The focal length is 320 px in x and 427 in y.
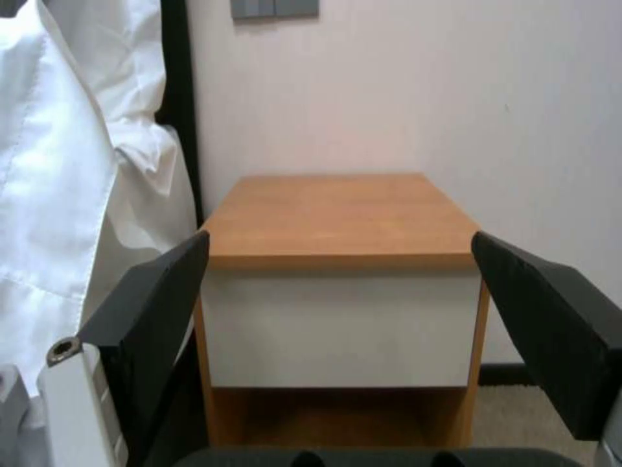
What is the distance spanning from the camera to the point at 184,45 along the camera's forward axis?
611 mm

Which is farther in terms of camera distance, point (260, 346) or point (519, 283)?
point (260, 346)

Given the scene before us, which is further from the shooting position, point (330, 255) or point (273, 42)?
point (273, 42)

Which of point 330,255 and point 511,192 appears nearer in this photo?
point 330,255

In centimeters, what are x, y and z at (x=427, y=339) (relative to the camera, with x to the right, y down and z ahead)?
(15.4, 10.6, 41.9)

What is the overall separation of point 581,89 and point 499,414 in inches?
22.61

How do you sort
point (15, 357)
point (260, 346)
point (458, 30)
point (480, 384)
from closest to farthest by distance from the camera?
point (15, 357) → point (260, 346) → point (458, 30) → point (480, 384)

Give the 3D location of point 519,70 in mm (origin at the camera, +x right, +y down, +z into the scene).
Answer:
(421, -247, 634)

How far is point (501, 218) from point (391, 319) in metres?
0.46

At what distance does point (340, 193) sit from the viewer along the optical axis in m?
0.57

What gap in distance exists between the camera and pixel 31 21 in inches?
5.41

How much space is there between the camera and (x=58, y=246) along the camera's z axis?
13.8 centimetres

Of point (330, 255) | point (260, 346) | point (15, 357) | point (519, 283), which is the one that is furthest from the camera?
point (260, 346)

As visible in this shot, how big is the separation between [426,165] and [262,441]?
1.803 ft

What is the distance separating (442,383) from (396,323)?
100mm

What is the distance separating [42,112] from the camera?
13.6cm

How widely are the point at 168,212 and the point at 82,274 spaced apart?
0.37 m

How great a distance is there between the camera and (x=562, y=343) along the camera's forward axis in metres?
0.08

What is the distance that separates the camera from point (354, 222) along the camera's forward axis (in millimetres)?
450

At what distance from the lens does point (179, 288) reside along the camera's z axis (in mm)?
102

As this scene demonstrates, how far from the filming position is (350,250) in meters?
0.38

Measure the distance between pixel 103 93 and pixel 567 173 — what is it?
35.04 inches

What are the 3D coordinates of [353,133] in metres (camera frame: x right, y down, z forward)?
(0.090, -0.158, 0.672)
